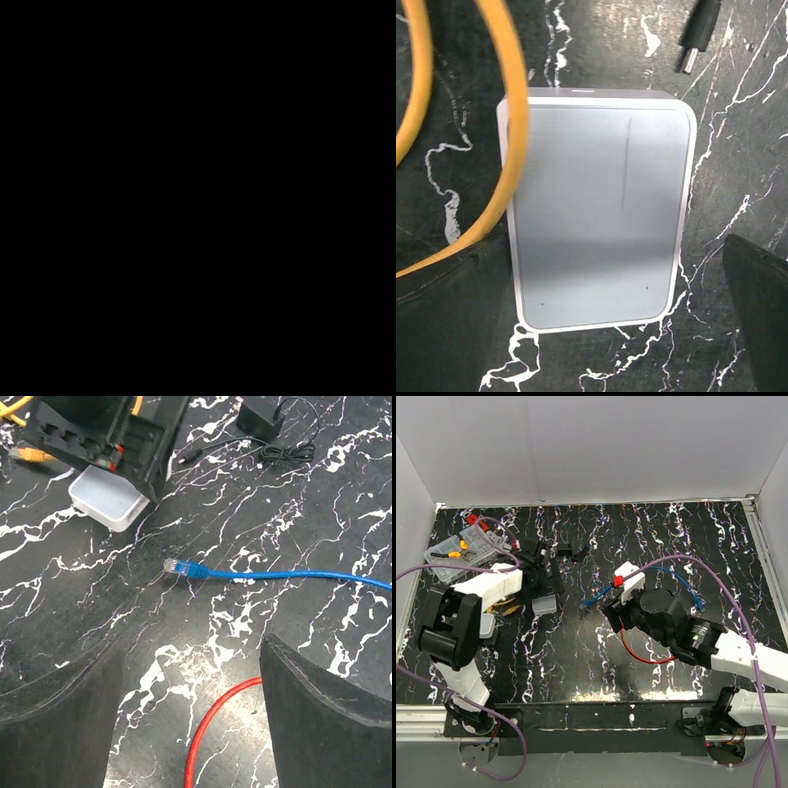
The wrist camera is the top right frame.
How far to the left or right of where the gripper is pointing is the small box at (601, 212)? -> Left by 0.6 cm.
